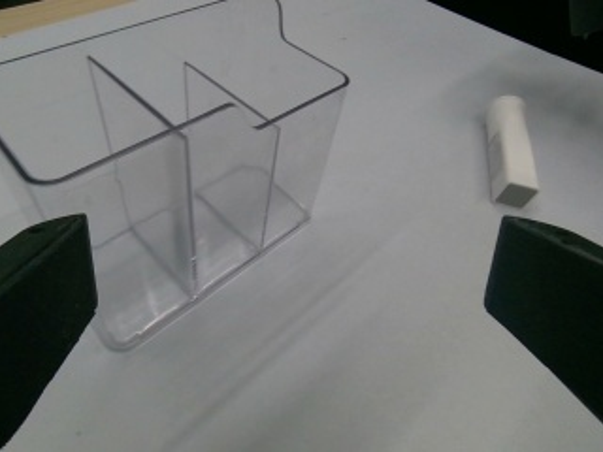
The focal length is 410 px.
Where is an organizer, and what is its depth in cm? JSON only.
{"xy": [176, 183], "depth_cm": 12.9}
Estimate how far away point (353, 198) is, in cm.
24.6
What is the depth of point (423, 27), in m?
0.410
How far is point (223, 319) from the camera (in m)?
0.190
